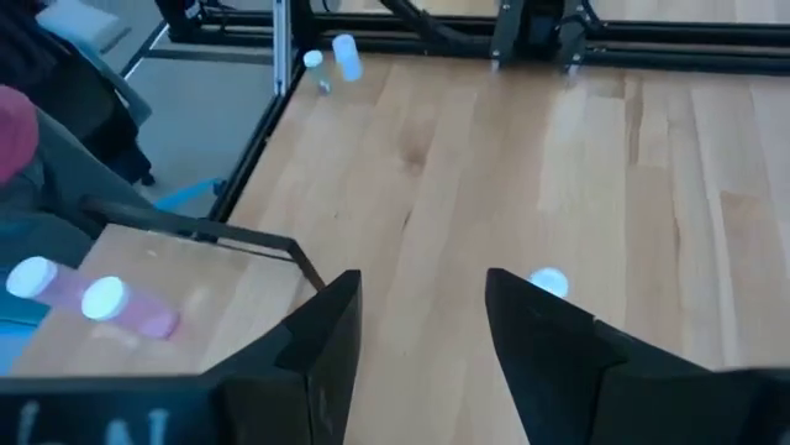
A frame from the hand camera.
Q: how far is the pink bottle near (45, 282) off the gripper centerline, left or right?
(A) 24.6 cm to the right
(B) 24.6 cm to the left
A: (B) 24.6 cm to the left
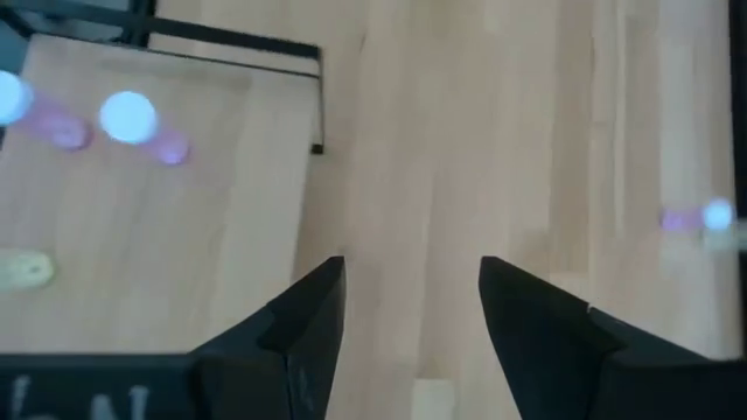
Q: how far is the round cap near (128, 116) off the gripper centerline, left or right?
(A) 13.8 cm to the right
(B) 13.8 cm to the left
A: (B) 13.8 cm to the left
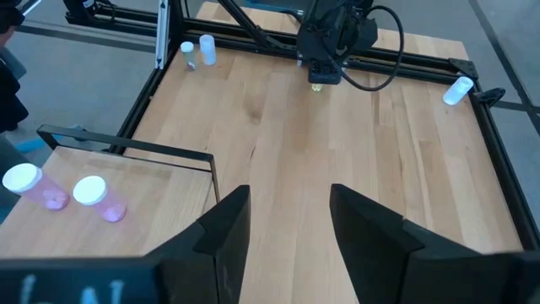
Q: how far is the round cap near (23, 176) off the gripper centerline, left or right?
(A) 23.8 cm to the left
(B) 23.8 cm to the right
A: (A) 23.8 cm to the left
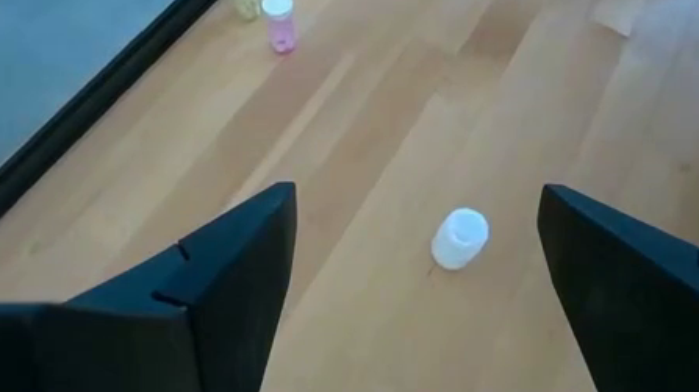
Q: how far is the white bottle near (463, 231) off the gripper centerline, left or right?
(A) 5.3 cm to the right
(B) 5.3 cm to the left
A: (A) 5.3 cm to the right
